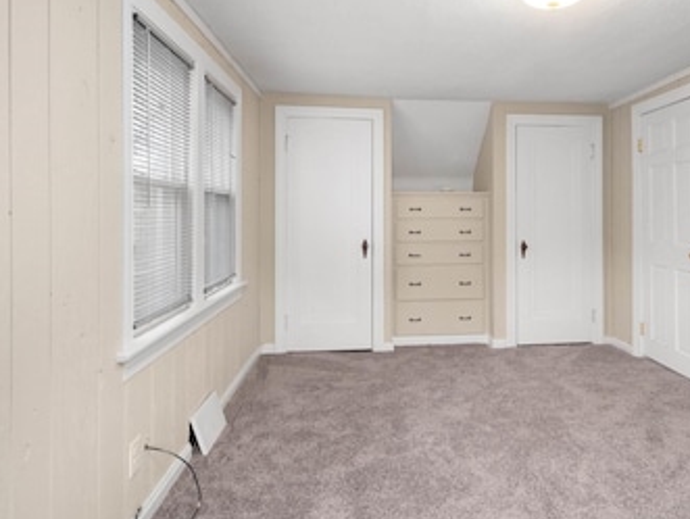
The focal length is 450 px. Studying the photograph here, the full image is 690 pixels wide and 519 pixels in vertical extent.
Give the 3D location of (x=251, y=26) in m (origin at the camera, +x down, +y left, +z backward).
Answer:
(-1.23, 0.44, -2.37)

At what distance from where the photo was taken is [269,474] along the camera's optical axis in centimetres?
217

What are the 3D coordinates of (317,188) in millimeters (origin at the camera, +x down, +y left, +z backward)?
(-609, 147, -3759)

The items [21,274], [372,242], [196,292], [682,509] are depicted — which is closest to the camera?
[21,274]

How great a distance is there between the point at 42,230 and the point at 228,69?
6.36 feet

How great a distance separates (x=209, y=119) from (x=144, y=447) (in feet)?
5.39

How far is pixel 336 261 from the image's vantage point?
3829 mm

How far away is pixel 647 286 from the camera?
310 centimetres

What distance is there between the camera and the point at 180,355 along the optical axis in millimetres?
2241

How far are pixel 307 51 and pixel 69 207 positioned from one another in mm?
1746

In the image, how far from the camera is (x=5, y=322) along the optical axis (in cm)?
122

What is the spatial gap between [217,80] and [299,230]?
145 centimetres

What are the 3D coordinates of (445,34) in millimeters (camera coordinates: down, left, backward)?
(-1219, -564, -2243)

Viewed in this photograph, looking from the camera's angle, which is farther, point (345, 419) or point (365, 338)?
point (365, 338)

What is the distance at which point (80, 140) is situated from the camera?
57.2 inches

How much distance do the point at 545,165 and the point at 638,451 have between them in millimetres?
2350

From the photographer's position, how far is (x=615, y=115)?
130 inches

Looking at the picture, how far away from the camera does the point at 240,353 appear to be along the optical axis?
3301 millimetres

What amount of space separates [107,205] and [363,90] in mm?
2355

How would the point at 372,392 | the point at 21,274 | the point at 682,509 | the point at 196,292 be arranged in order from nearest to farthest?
1. the point at 21,274
2. the point at 682,509
3. the point at 196,292
4. the point at 372,392

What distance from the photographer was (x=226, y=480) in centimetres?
214

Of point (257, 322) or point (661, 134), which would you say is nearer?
point (661, 134)

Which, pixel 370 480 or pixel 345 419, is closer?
pixel 370 480
